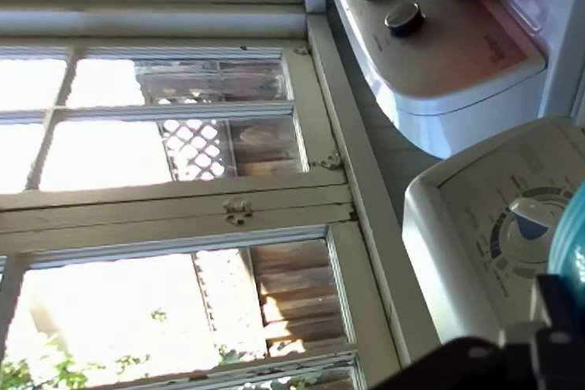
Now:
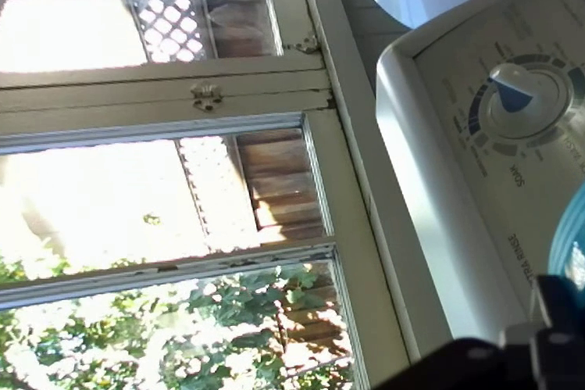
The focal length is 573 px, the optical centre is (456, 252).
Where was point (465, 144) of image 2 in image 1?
[488, 267]
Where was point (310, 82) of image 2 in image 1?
[333, 196]
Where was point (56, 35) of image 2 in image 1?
[102, 156]
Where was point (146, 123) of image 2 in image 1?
[183, 237]
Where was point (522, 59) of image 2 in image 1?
[537, 191]
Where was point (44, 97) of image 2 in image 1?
[89, 214]
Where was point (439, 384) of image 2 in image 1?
on the gripper
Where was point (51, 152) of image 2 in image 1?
[92, 264]
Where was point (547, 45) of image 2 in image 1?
[559, 179]
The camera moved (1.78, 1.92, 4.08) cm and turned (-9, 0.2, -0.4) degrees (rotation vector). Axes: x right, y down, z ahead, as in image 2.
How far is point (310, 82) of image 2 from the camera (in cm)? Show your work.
In image 1: (333, 196)
Lens distortion: small
Corrected for the turn = (333, 196) rotated by (9, -0.2, 0.4) degrees = (328, 102)
Parallax in y = 102 − 82 = 20 px
Pixels from centre = 102 − 252 = -150 px
Depth = (focal length × move down − pixels from centre × move ahead) ÷ parallax = (573 × 1.92 − (-150) × 4.08) ÷ 20 = (1100.16 − (-612)) ÷ 20 = 1712.16 ÷ 20 = 85.6 cm
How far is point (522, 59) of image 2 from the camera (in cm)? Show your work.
In image 1: (537, 191)
Lens distortion: small
Corrected for the turn = (537, 191) rotated by (9, -0.2, 0.4) degrees = (538, 98)
Parallax in y = 98 − 59 = 39 px
Pixels from centre = 98 − 252 = -154 px
Depth = (focal length × move down − pixels from centre × move ahead) ÷ parallax = (573 × 1.92 − (-154) × 4.08) ÷ 39 = (1100.16 − (-628.32)) ÷ 39 = 1728.48 ÷ 39 = 44.3 cm
